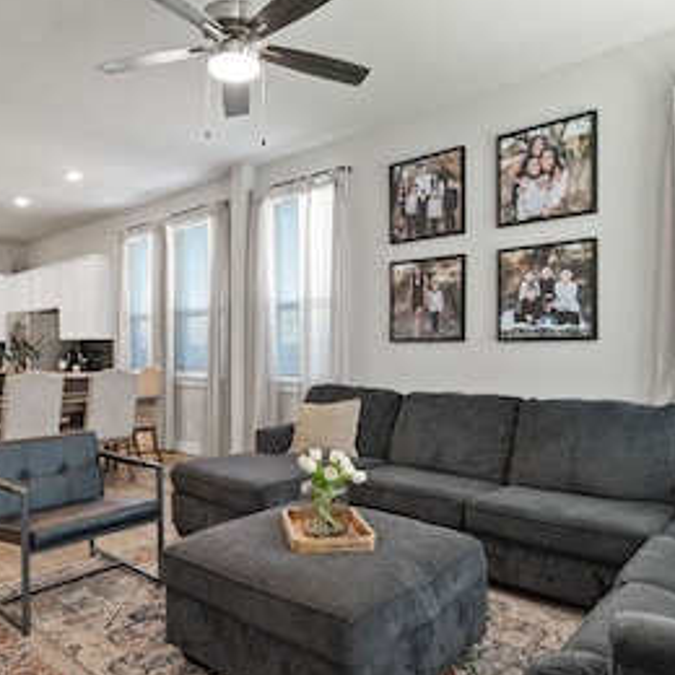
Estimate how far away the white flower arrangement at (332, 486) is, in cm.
216.8
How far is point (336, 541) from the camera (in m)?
2.100
